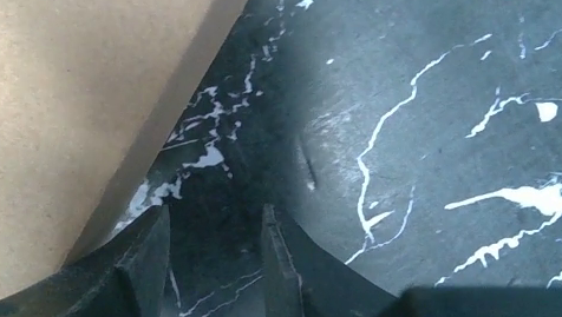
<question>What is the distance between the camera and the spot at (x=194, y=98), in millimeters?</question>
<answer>I'd say 146 mm.</answer>
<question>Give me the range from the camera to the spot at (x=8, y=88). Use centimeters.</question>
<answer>Somewhere near 11.3 cm.</answer>
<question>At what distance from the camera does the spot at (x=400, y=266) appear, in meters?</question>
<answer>The depth is 0.160 m.</answer>
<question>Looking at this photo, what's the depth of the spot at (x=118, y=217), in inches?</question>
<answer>5.6 in.</answer>
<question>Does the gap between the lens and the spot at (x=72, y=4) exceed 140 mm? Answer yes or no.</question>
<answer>no</answer>
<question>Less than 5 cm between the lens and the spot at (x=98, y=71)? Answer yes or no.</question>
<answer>no</answer>
